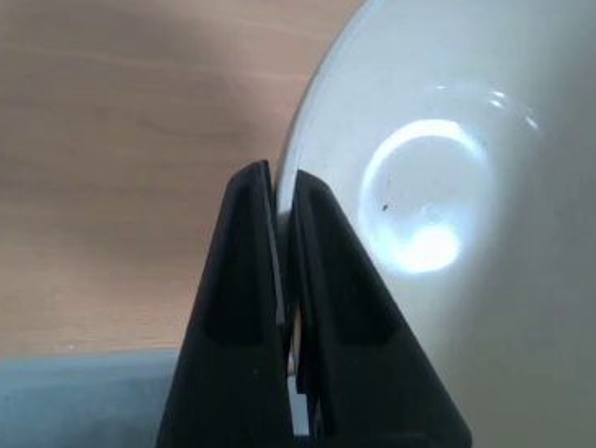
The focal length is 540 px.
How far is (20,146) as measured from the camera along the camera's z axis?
0.251 meters

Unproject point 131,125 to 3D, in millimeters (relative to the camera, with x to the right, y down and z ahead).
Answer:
(-89, -53, 279)

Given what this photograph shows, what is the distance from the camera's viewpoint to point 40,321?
23.1 centimetres

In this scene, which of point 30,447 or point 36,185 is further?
point 30,447

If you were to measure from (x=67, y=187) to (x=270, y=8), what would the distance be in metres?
0.174

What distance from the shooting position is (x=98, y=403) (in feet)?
2.986

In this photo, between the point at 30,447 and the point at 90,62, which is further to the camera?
the point at 30,447

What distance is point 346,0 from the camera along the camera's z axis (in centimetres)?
36.2

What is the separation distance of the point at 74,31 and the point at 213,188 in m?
0.115

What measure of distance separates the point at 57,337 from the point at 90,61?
0.147m

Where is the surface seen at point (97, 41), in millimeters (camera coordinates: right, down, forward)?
(-111, -101, 284)

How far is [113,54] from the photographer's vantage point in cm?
28.6

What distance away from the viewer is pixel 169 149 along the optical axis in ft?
0.931

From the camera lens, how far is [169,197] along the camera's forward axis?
0.277 meters

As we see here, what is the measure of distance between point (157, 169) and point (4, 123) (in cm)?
7.9

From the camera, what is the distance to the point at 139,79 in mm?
288

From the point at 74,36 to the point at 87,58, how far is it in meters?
0.014

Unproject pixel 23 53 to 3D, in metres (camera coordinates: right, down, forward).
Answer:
(-0.144, -0.090, 0.264)

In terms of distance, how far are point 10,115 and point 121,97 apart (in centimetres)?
5.7

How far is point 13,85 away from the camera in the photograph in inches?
10.15
